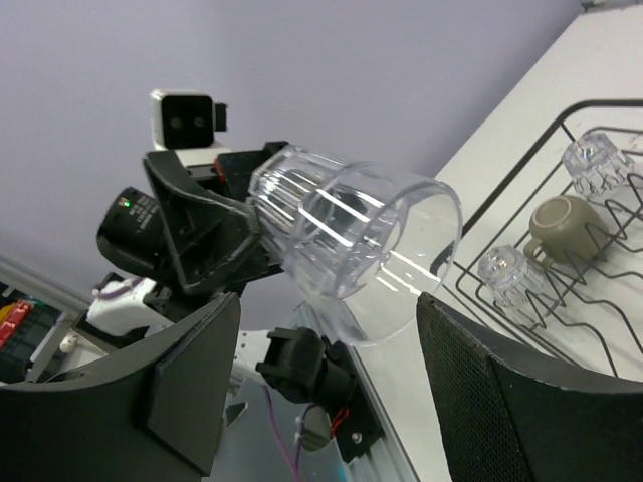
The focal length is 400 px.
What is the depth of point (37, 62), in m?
0.570
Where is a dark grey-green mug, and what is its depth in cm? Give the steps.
Location: (568, 230)
Edge pixels: (565, 195), (565, 263)
Size in the image = 263 − 195 = 68 px
Real size ≈ 7.3 cm
Depth = focal length × real size ÷ size in the image = 400 × 7.3 ÷ 68 = 42.9 cm
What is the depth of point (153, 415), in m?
0.075
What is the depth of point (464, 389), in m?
0.096
